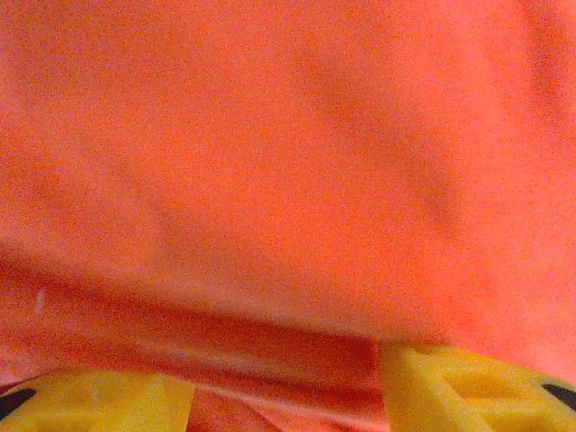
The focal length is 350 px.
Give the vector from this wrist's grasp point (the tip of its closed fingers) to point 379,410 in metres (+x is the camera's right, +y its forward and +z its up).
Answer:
(0.025, 0.000, -0.016)

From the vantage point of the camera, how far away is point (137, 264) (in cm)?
7.6

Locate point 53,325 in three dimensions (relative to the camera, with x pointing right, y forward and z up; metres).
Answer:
(-0.049, 0.075, -0.023)

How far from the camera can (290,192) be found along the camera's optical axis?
80 millimetres

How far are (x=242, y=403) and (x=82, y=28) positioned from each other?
90 mm

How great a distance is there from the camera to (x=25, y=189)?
0.217 feet

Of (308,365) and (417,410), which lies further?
(308,365)

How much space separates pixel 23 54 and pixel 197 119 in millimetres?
31

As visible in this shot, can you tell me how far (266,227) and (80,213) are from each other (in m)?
0.038

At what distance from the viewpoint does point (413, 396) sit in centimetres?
6.9

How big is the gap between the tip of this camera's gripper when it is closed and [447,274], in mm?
49

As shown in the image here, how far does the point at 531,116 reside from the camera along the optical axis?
0.285ft

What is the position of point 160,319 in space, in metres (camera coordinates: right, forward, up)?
(-0.028, 0.081, -0.023)

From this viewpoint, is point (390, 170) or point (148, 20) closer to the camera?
point (148, 20)

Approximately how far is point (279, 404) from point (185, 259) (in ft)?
0.147

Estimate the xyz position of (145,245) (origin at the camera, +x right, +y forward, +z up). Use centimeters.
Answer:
(-3.0, 7.6, -0.6)

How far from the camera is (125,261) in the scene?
0.075 metres

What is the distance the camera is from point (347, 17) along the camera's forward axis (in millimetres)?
71

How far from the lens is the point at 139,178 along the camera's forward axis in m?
0.071

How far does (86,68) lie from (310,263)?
0.196 feet

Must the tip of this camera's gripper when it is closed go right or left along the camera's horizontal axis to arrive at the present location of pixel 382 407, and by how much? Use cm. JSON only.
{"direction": "right", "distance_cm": 2.6}

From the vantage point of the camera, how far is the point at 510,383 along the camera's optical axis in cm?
6.4

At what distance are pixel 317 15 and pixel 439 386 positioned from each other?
75 mm
